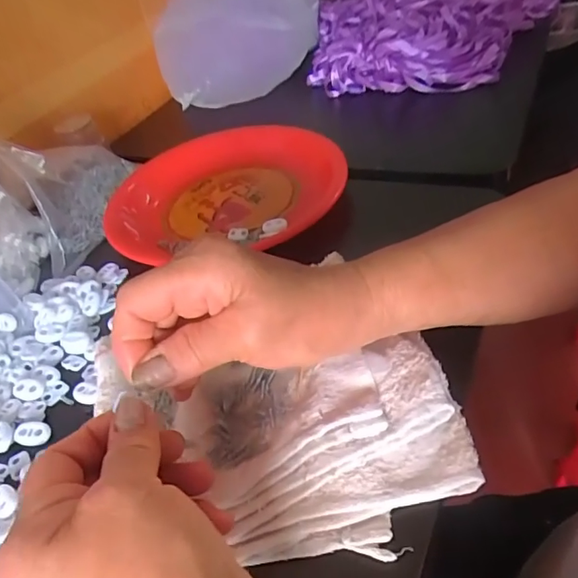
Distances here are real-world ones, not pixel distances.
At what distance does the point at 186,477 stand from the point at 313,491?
2.50 inches

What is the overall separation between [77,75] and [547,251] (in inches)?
23.88

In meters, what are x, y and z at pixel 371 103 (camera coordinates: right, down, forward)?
(0.104, -0.233, 0.640)

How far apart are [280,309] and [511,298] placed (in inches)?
5.92

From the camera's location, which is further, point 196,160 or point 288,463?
point 196,160

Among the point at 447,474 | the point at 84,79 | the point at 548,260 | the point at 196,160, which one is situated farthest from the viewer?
the point at 84,79

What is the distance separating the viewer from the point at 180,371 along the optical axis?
0.800ft

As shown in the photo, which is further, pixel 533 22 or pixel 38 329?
pixel 533 22

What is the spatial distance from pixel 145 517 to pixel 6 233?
0.354 meters

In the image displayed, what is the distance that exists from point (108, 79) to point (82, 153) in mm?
200

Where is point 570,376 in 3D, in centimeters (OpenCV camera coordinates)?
(57.4, 17.9, 103.9)

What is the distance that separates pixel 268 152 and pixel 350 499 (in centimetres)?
38.9

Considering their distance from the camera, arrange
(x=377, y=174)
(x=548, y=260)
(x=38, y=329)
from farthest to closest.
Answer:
1. (x=377, y=174)
2. (x=38, y=329)
3. (x=548, y=260)

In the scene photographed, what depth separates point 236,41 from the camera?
0.732 metres

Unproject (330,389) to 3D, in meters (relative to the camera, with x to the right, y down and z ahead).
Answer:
(0.024, 0.058, 0.292)

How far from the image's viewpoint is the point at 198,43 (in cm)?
75.4

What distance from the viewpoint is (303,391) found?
0.298 meters

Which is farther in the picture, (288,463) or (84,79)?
(84,79)

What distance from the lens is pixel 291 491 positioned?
0.843ft

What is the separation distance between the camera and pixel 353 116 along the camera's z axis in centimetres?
66.0

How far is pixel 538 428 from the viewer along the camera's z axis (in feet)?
3.545

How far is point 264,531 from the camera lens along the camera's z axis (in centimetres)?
24.9

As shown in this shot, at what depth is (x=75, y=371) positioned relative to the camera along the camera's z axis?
0.370 meters
